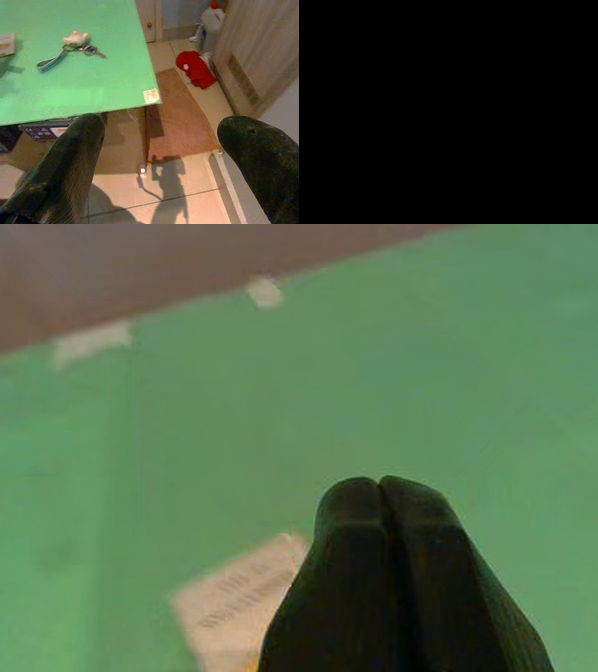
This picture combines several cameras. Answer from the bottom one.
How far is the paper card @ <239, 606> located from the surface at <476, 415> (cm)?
My estimate is 14.8 cm.
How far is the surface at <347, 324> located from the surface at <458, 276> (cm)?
My estimate is 8.9 cm.
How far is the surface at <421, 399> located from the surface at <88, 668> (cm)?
My estimate is 19.9 cm.
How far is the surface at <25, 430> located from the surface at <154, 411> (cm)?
My estimate is 8.2 cm.
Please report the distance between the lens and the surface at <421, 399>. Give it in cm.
29.5 cm.
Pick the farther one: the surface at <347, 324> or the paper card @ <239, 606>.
The surface at <347, 324> is the farther one.
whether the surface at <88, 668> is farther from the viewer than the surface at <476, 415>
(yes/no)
no
